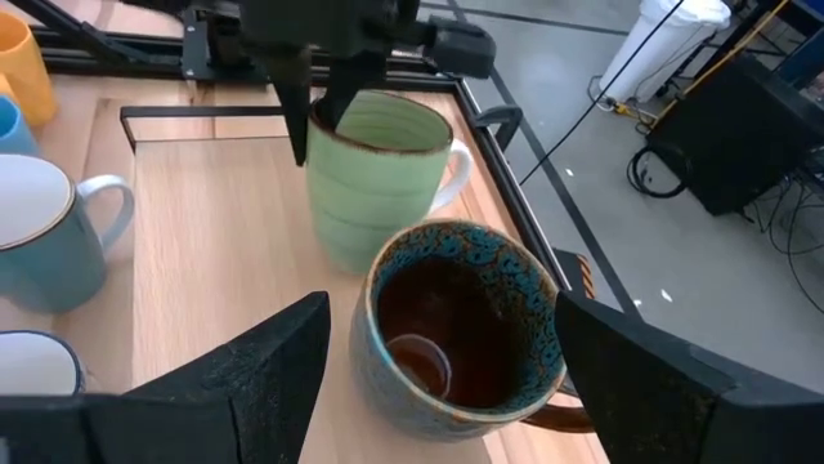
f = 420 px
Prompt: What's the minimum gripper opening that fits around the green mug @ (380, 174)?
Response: 8.1 centimeters

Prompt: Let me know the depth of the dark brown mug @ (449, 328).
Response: 27.1 centimeters

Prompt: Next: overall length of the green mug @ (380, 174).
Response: 12.5 centimeters

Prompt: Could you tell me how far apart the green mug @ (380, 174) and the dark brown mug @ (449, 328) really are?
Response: 10.8 centimeters

